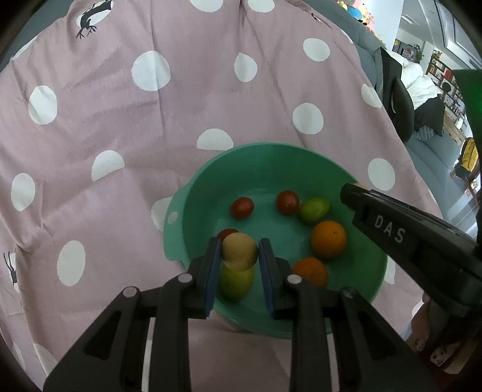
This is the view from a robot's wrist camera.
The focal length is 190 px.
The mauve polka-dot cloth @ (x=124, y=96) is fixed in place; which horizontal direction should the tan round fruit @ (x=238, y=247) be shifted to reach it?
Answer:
left
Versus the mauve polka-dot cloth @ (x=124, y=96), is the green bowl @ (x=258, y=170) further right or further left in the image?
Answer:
right
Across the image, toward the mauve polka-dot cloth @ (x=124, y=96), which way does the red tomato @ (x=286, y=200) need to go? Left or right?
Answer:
left
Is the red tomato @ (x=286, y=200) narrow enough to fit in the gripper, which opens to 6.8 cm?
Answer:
Yep.
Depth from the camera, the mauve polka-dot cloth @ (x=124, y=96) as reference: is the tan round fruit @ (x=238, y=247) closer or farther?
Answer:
closer
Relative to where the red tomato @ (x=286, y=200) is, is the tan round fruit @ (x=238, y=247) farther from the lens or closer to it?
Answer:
closer
